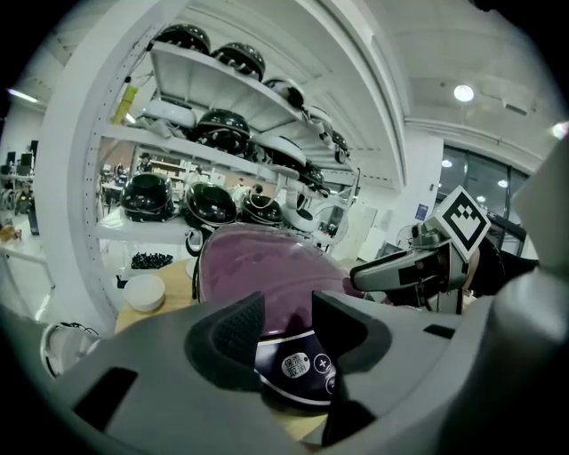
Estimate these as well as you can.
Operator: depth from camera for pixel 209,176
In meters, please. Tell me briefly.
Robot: 4.22 meters.
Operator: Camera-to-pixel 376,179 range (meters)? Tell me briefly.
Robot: 3.79 meters from the camera.
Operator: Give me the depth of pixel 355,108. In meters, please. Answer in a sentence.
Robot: That's 1.46 meters.
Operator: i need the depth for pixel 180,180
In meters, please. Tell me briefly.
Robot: Maybe 3.73 meters.
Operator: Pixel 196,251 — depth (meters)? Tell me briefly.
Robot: Somewhere near 0.54 meters.
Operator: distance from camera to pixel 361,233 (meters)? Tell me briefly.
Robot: 3.82 meters.
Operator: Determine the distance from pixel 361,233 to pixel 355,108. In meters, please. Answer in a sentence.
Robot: My estimate is 3.33 meters.
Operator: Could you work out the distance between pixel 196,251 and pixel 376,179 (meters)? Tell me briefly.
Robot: Approximately 4.92 meters.
